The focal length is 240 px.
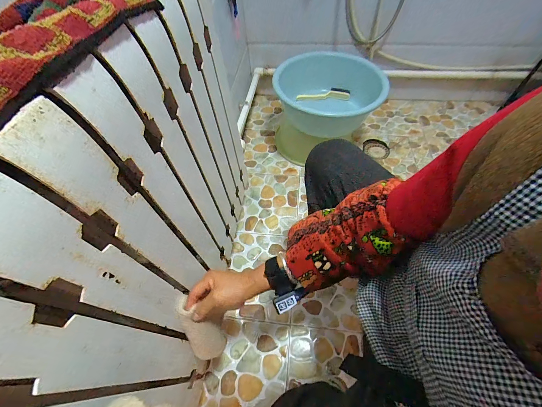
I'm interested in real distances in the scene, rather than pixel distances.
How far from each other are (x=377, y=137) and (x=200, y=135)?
3.332 feet

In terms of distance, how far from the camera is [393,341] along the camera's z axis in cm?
34.5

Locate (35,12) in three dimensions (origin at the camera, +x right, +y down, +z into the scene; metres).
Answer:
(-0.234, -0.190, 0.242)

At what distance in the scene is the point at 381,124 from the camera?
1249 mm

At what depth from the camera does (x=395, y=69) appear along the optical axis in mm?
1263

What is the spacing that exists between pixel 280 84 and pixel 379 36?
0.524 m

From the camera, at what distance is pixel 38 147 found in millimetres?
187

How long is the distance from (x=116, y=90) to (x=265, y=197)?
2.536ft

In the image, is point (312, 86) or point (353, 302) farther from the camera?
point (312, 86)

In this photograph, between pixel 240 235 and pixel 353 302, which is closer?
pixel 353 302

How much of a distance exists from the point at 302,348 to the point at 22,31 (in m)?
0.814

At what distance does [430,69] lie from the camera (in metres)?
1.307

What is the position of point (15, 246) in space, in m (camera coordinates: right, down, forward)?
(-0.184, 0.031, 0.176)

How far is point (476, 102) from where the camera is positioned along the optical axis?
134.7cm

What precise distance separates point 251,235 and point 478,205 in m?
0.745

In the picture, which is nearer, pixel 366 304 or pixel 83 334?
pixel 83 334

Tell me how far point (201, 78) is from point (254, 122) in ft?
2.823

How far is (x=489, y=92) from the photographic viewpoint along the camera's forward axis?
1336mm

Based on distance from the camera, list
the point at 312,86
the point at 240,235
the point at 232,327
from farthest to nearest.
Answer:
the point at 312,86 > the point at 240,235 > the point at 232,327

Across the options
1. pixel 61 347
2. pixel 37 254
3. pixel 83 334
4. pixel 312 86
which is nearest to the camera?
pixel 37 254

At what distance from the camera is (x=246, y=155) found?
3.806 feet

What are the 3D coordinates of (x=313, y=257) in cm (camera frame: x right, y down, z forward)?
(7.0, 9.0, 40.4)

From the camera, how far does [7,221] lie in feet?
0.561
